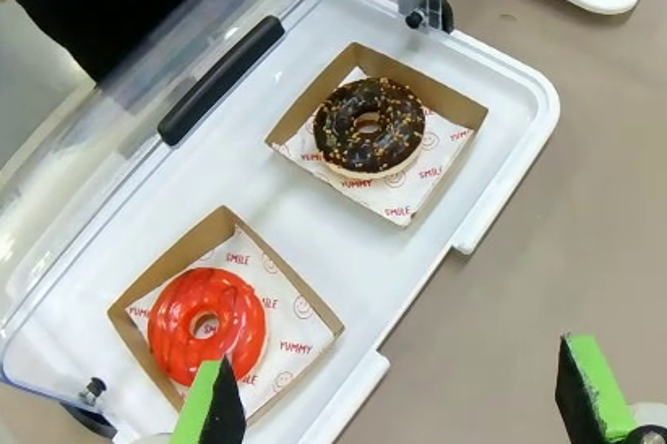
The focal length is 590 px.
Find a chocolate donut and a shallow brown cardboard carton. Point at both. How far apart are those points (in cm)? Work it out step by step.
Chocolate donut: pixel (369, 125), depth ≈ 48.6 cm
Shallow brown cardboard carton: pixel (216, 229), depth ≈ 45.6 cm
Offset in the image plane ≈ 14.8 cm
Depth offset = 48.6 - 45.6 = 3.0 cm
Distance = √(offset in the image plane² + depth offset²) = √(14.8² + 3.0²) = 15.1 cm
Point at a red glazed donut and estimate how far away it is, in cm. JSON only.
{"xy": [202, 294], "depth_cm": 42.0}
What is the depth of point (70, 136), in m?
0.329
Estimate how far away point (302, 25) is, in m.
0.575
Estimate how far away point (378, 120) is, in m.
0.487
